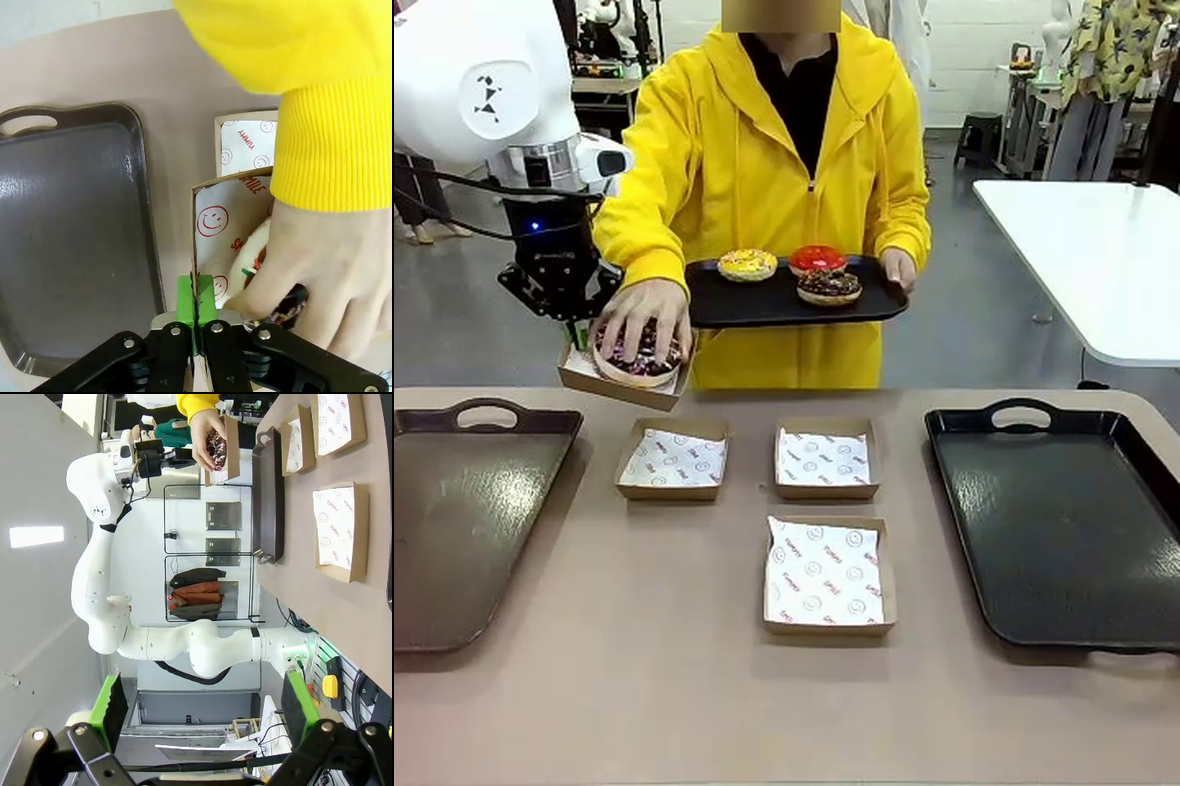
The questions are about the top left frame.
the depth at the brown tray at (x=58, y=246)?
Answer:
14 inches
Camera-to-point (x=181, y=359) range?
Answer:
3 inches
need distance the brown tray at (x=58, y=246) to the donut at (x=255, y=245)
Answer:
12 inches
